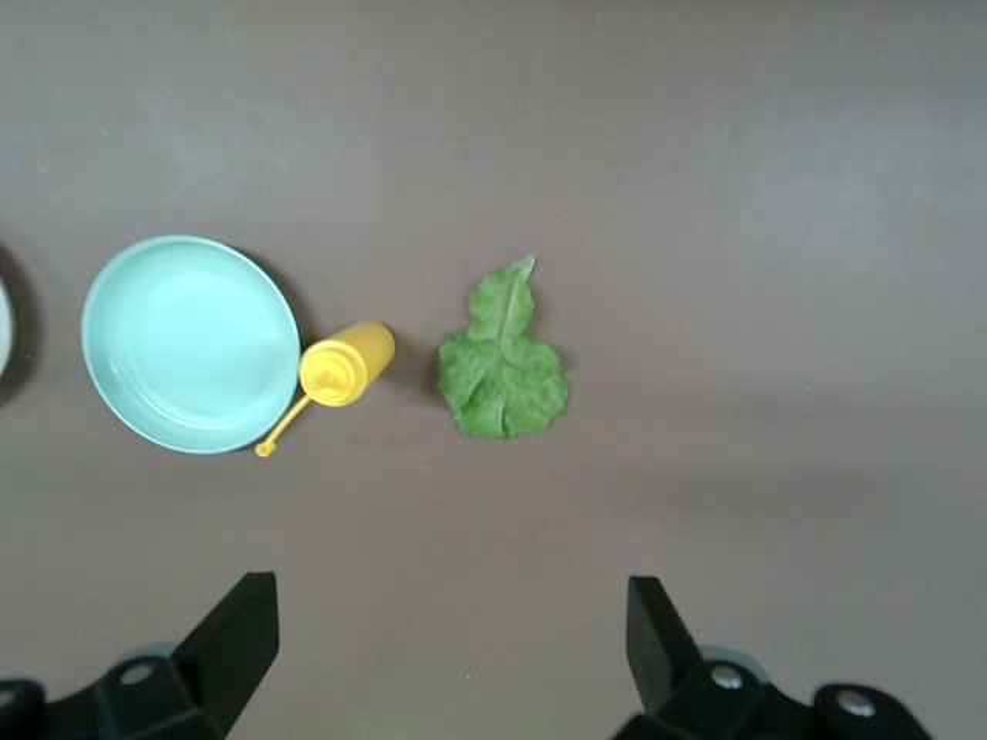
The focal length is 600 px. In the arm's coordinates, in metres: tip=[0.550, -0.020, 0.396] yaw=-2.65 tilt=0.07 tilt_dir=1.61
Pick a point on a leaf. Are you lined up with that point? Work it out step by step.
Leaf: pixel (501, 381)
Spot straight below the gripper: (493, 364)
Offset right in the picture ≈ 0.007 m
Offset up in the picture ≈ -0.017 m
Picture right, in the arm's axes = (cos(yaw), sin(yaw)) = (cos(-2.65), sin(-2.65)) = (-0.882, -0.472)
Picture up, in the arm's axes = (-sin(yaw), cos(yaw)) = (0.472, -0.882)
Move = offset right · picture right + offset up · picture up = 0.007 · (-0.882, -0.472) + (-0.017) · (0.472, -0.882) = (-0.014, 0.012) m
Target = tip + move = (0.550, -0.020) + (-0.014, 0.012) = (0.536, -0.008) m
Length of the move = √((-0.014)² + 0.012²) = 0.018 m
Lined up (within 0.02 m)? 0.018 < 0.02, so yes
